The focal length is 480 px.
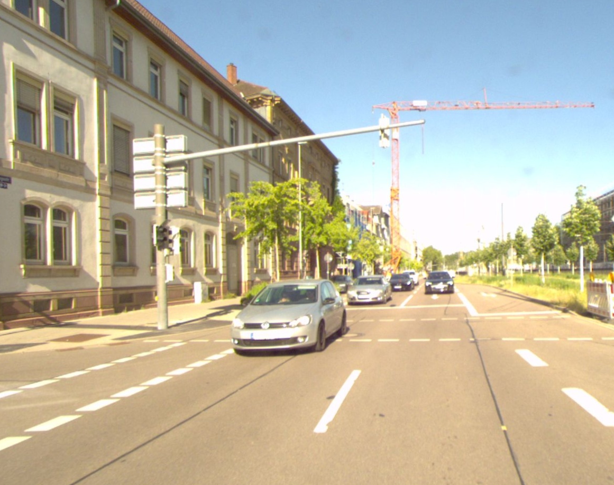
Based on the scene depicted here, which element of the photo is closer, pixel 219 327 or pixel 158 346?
pixel 158 346

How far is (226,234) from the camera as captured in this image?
30.0 metres

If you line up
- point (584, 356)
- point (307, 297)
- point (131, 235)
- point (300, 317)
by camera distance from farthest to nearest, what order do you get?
point (131, 235)
point (307, 297)
point (300, 317)
point (584, 356)

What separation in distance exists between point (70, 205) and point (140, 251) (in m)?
4.26

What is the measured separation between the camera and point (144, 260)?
2277cm

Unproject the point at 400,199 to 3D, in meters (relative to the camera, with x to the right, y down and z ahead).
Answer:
(14.27, -6.29, 69.83)

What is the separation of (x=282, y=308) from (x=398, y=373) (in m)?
4.36

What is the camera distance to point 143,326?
58.1ft

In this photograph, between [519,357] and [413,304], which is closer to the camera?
[519,357]

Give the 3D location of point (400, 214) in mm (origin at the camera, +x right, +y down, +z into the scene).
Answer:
(14304, -4114, 69849)

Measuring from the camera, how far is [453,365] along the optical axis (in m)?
7.88

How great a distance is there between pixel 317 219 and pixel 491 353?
26.0 meters

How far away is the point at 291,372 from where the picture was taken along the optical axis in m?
8.54

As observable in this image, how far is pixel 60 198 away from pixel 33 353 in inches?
271

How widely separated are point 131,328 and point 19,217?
4.46m

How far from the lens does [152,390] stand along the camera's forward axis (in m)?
7.99

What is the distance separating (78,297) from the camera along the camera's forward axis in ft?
61.5

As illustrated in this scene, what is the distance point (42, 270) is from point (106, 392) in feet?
34.6

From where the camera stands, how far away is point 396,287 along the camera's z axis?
117ft

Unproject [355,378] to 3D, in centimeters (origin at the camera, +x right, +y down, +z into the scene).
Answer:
(85, 219, 769)

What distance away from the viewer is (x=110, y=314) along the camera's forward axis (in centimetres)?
2005

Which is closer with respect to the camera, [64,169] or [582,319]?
[582,319]

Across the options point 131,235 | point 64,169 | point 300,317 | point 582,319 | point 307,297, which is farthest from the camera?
point 131,235
